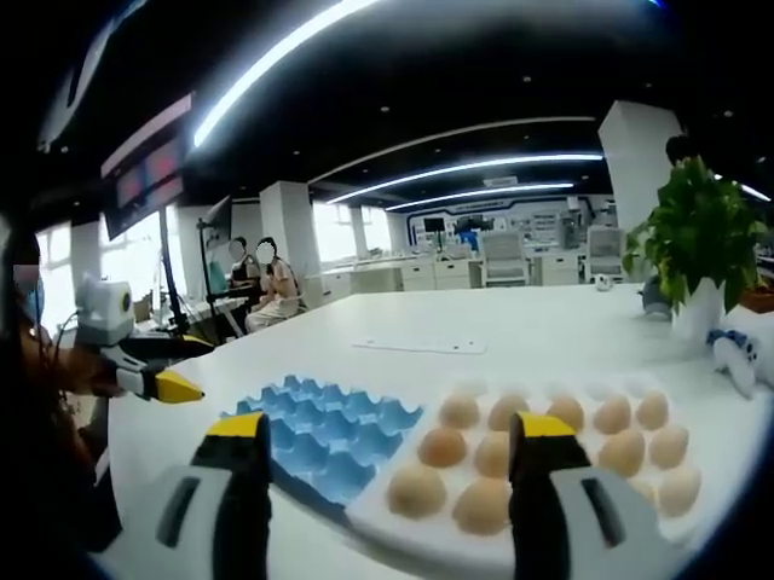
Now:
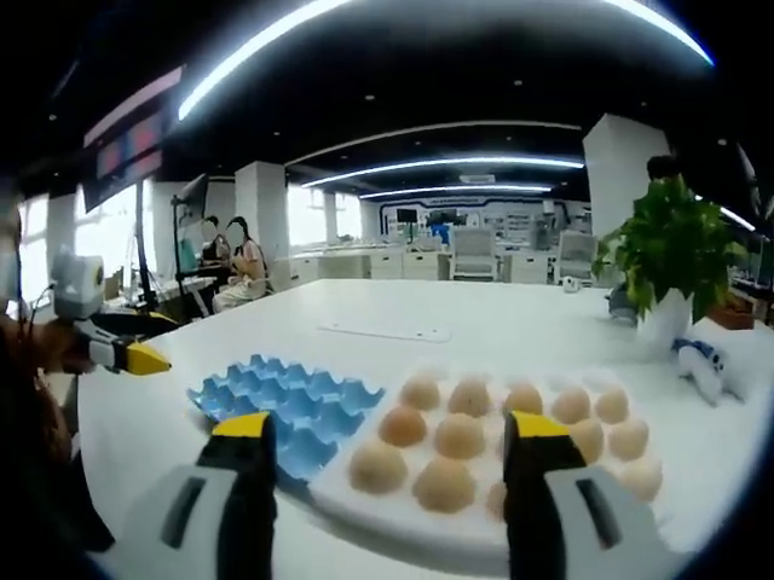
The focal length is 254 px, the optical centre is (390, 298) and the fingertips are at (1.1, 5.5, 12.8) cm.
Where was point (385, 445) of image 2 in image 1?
[424, 467]
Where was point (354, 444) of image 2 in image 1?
[393, 466]
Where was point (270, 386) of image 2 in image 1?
[305, 408]
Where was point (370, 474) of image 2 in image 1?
[409, 497]
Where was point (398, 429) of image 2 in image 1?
[438, 450]
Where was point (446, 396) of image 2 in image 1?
[486, 413]
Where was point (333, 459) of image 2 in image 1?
[371, 483]
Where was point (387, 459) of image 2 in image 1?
[426, 482]
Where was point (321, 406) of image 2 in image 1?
[358, 428]
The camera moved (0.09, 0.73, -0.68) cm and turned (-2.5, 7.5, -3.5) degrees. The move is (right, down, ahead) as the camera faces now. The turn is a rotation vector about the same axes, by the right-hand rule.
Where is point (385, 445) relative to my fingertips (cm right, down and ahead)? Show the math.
Same point in image 1: (424, 467)
Lens distortion: too large to triangulate
Depth ≈ 18.1 cm
Right of the camera ≈ -0.4 cm
Down from the camera ≈ 11.9 cm
From the fingertips = (right, down, depth) - fingertips = (-0.4, 11.9, 18.1) - (1.1, 5.5, 12.8) = (-1.5, 6.4, 5.3) cm
Between the fingers? no
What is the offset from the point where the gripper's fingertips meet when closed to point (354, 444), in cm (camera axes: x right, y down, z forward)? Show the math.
Same point in image 1: (393, 466)
Lens distortion: too large to triangulate
Depth ≈ 18.5 cm
Right of the camera ≈ -2.9 cm
Down from the camera ≈ 12.1 cm
From the fingertips = (right, down, depth) - fingertips = (-2.9, 12.1, 18.5) - (1.1, 5.5, 12.8) = (-4.0, 6.6, 5.7) cm
Between the fingers? no
